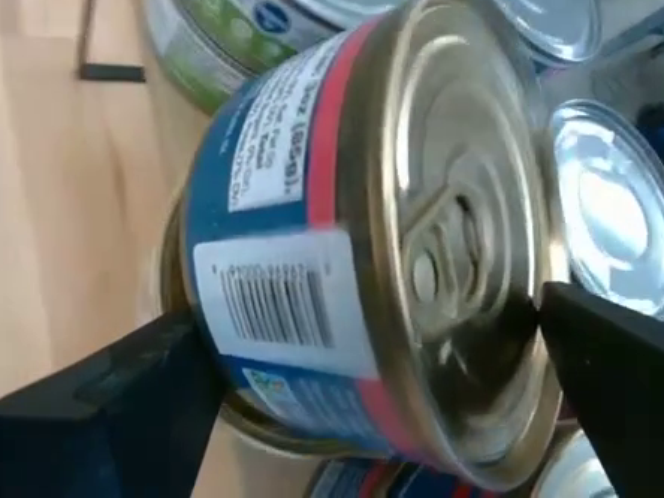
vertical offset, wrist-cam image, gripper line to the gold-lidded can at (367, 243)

1.2 in up

